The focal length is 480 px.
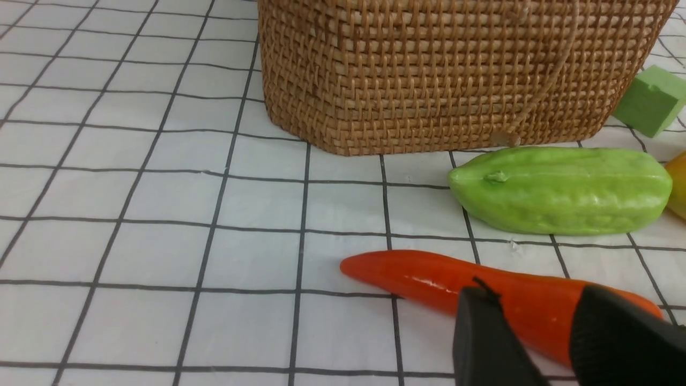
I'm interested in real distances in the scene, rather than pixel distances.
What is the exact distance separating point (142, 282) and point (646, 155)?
0.27 meters

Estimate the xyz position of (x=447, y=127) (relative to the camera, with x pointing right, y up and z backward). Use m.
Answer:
(0.064, 0.045, -0.303)

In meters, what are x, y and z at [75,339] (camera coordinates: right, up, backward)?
(-0.116, -0.060, -0.208)

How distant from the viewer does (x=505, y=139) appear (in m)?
0.29

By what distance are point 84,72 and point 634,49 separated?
36.4 centimetres

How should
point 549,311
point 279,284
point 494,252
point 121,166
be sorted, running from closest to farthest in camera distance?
point 549,311, point 279,284, point 494,252, point 121,166

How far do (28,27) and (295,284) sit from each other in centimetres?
32.4

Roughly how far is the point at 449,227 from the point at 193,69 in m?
0.22

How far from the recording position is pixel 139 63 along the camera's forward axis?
1.184 ft

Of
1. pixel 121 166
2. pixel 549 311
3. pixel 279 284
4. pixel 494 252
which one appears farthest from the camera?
pixel 121 166

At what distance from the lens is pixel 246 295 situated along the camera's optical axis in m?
0.23

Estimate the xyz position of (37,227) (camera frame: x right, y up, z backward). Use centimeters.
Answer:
(-15.8, -1.5, -24.9)

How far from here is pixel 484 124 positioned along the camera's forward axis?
308 millimetres

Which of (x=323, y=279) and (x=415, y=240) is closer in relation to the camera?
(x=323, y=279)

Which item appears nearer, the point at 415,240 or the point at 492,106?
the point at 415,240

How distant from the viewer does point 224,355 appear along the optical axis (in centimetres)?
21.0

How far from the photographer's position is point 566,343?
20.0 centimetres

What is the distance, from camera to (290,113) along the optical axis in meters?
0.31

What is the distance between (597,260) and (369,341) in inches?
5.42

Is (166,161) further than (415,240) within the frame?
Yes

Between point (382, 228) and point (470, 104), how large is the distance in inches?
3.77

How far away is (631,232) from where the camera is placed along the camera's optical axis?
0.28 meters

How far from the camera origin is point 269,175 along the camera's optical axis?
0.952 feet
